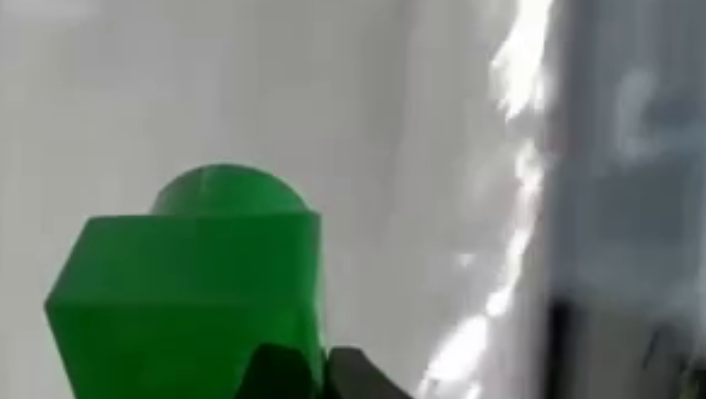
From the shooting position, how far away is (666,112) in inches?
18.88

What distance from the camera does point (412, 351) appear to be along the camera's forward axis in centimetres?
40.0

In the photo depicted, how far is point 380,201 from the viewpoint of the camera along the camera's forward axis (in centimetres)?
38.0

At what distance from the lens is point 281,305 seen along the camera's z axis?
3.96 inches

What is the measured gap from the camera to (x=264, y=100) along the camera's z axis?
12.82 inches

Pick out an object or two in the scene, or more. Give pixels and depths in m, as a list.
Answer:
- green block (187,349): 0.103 m

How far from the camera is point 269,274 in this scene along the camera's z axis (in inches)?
4.15

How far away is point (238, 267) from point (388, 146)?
0.922 feet

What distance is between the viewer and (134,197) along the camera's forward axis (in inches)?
11.00

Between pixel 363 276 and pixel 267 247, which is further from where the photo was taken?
pixel 363 276

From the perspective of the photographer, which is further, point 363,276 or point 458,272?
point 458,272

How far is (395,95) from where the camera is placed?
15.20 inches

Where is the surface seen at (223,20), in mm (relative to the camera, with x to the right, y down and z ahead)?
(-52, -70, 310)

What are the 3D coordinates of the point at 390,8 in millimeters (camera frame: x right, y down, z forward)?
(16, -89, 383)

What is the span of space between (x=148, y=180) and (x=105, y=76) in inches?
1.60

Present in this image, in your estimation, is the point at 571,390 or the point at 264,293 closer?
the point at 264,293

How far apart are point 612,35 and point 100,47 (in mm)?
341

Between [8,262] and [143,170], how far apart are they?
6.2 centimetres
